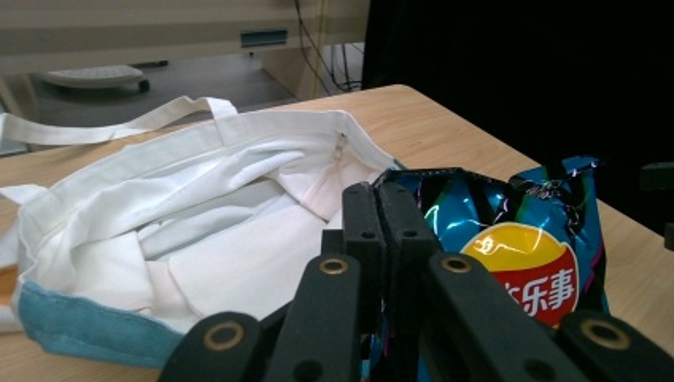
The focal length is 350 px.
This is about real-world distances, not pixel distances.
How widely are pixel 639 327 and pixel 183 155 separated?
1.528 feet

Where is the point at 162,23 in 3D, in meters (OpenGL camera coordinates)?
(-0.616, 0.593, -1.208)

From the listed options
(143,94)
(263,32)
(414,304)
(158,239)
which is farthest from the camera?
(143,94)

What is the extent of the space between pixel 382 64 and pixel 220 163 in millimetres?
1303

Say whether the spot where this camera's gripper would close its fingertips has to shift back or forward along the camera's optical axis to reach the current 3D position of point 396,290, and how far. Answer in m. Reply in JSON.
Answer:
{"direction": "back", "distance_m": 0.032}

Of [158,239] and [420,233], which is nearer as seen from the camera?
[420,233]

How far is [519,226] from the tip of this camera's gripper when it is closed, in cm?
8.5

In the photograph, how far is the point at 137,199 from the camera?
1.025ft

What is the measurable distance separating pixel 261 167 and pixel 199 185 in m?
0.062

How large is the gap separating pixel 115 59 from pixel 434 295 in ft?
4.800

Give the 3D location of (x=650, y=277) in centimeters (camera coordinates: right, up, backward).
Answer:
(34.2, -9.4, -37.4)

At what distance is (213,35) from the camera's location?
132.9cm

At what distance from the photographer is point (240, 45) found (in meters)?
1.408

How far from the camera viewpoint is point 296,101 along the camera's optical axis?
1.849m

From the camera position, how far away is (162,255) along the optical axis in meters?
0.309

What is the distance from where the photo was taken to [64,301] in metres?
0.166

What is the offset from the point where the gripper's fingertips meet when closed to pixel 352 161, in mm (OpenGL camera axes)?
(6, 40, -264)

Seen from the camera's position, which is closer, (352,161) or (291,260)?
(291,260)

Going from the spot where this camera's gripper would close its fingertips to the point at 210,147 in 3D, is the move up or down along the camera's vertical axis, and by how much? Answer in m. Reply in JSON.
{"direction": "up", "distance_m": 0.052}

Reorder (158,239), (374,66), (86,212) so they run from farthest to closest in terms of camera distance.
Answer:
(374,66) → (158,239) → (86,212)

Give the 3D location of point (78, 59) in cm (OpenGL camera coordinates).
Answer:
(-86.2, 43.8, -113.9)

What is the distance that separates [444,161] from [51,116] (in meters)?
1.667

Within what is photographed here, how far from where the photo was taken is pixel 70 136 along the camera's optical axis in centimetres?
39.3

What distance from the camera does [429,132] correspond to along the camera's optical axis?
56.2 cm

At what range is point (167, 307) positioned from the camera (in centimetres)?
26.7

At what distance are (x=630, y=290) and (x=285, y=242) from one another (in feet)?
1.179
